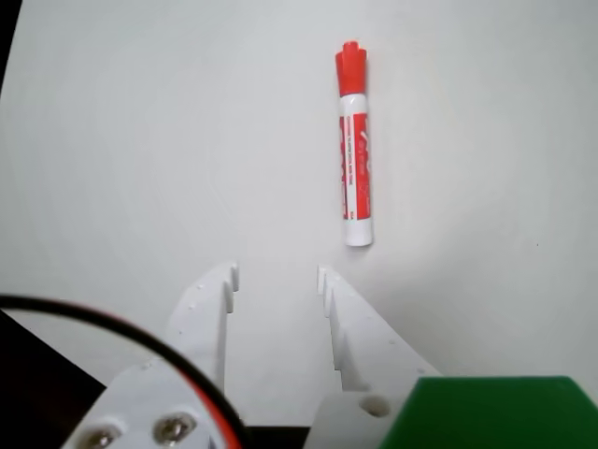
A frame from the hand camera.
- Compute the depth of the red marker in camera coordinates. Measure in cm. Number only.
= 18.9
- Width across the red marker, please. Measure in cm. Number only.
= 1.6
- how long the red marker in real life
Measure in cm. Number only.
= 11.7
